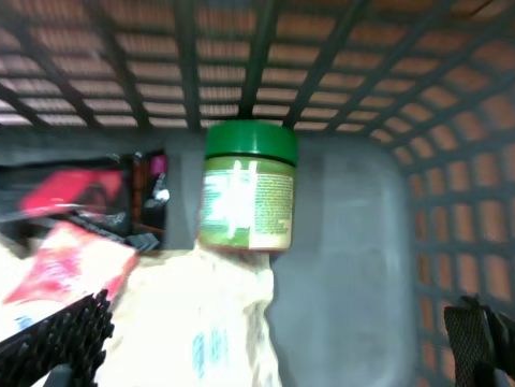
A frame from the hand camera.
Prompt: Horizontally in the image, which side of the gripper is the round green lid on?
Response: left

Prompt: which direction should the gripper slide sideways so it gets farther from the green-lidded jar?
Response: right

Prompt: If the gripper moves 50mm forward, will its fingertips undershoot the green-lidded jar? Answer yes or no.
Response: yes

